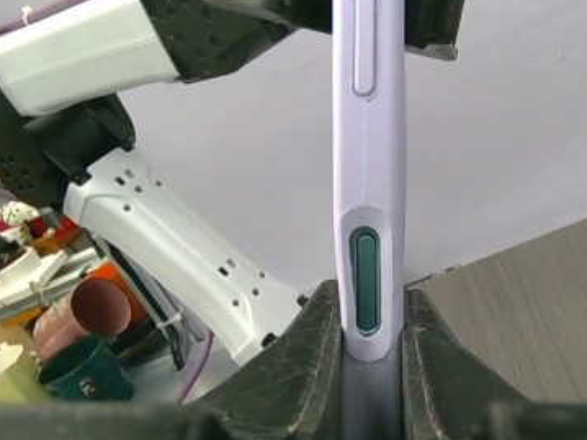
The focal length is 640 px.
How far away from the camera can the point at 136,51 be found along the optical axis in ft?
1.278

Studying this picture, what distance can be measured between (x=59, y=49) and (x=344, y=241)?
0.363m

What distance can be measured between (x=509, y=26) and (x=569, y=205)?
23.9 cm

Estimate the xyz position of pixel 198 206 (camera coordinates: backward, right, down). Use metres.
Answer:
(-0.829, -0.116, -0.016)

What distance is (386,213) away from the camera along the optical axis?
0.109m

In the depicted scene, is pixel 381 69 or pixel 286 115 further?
pixel 286 115

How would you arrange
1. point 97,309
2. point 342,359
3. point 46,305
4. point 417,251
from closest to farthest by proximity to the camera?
point 342,359 < point 417,251 < point 97,309 < point 46,305

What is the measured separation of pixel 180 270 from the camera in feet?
1.650

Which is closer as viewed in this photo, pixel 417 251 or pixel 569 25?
pixel 569 25

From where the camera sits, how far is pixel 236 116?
2.525 ft

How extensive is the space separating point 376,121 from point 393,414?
50 mm

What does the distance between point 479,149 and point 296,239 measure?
0.848 feet

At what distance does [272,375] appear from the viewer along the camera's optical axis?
9.2cm

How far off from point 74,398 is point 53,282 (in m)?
0.614

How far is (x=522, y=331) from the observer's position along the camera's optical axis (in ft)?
1.947

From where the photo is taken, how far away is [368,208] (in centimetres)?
10.9

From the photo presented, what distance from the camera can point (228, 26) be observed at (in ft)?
1.153

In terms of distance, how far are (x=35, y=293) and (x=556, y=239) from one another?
1064mm

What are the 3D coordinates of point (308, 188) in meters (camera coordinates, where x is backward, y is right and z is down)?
(-0.802, 0.020, -0.038)

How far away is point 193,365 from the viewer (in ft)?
2.790

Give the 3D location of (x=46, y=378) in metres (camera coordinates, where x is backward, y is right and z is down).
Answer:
(-0.837, -0.302, 0.197)

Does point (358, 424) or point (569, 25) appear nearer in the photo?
point (358, 424)

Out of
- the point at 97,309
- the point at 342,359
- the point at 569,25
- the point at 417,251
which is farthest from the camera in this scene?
the point at 97,309
